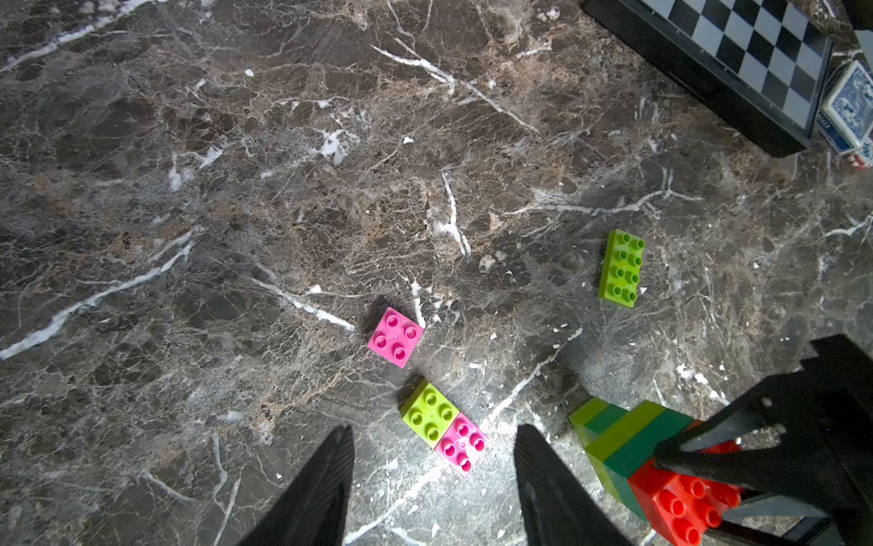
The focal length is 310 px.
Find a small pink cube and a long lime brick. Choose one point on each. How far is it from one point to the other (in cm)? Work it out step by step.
Small pink cube: pixel (395, 338), depth ~ 22.7 cm
Long lime brick: pixel (641, 416), depth ~ 22.5 cm
Offset in the image plane ~ 18.8 cm
Depth offset = 22.7 - 22.5 = 0.2 cm
Distance = sqrt(offset in the image plane**2 + depth offset**2) = sqrt(18.8**2 + 0.2**2) = 18.8 cm
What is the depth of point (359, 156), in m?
0.258
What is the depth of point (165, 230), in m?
0.223
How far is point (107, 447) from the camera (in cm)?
20.1
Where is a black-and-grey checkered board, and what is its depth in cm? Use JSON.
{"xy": [762, 38], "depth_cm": 33.2}
